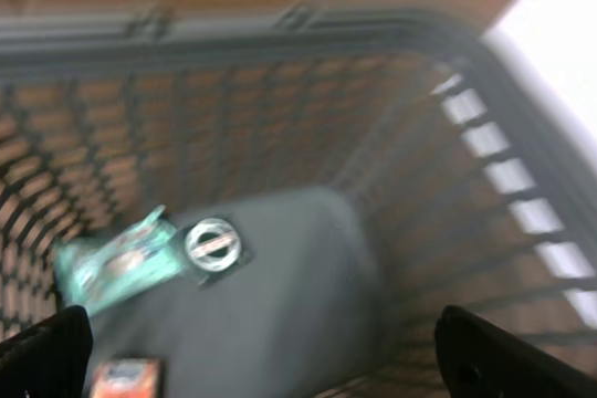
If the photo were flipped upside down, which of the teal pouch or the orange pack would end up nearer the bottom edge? The teal pouch.
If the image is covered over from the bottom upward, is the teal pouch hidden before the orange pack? No.
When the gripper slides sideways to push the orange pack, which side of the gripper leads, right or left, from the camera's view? Left.
